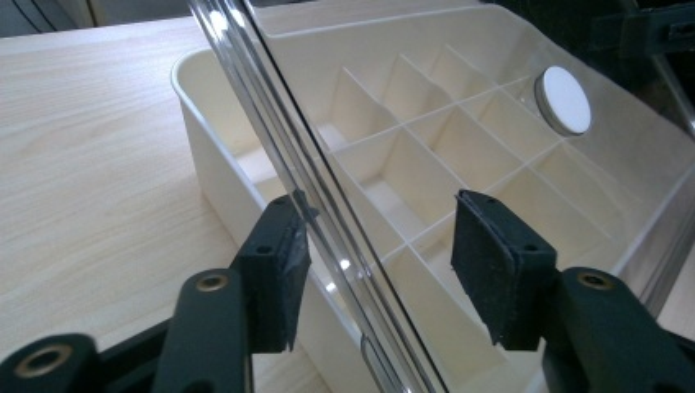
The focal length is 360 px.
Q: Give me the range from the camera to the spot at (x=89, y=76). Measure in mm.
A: roughly 245 millimeters
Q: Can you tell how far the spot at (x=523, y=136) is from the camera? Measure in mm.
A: roughly 278 millimeters
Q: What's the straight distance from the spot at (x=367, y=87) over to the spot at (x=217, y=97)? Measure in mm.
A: roughly 122 millimeters
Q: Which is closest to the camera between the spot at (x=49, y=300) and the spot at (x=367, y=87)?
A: the spot at (x=49, y=300)
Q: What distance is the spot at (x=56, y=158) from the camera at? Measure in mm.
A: roughly 203 millimeters
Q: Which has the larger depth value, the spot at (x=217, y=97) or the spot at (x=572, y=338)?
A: the spot at (x=217, y=97)
